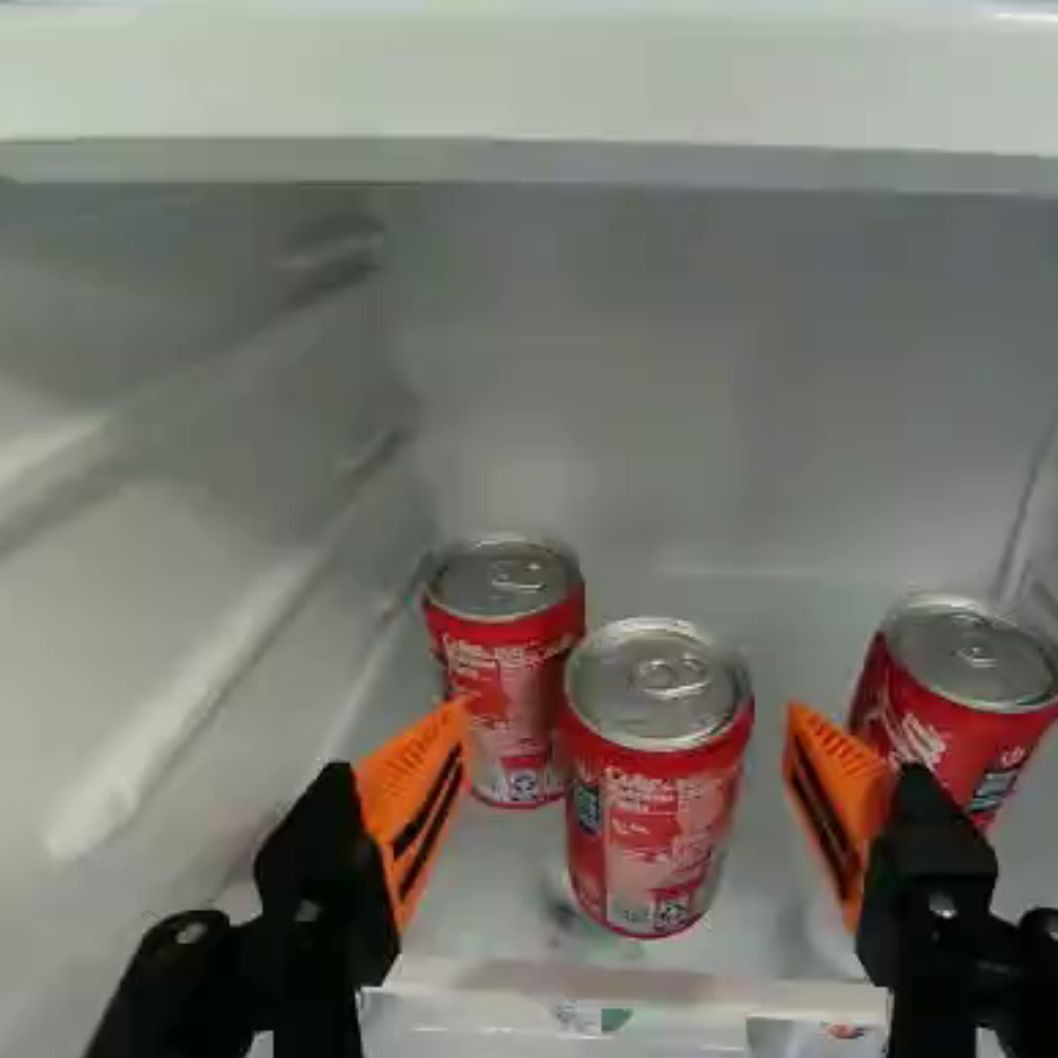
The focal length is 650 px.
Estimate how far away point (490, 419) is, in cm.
37.9
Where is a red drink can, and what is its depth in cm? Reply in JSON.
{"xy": [963, 684], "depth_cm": 19.2}
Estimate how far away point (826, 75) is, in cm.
8.0
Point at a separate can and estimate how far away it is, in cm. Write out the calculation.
Pixel: (660, 703)
Opposite edges: (572, 777), (739, 777)
Apparent span = 739 - 572 = 167 px
Actual span ≈ 4.8 cm
Depth = focal length * actual span / apparent span = 650 * 4.8 / 167 = 18.7 cm
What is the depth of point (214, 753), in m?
0.227
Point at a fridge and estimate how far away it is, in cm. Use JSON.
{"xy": [198, 274], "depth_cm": 20.7}
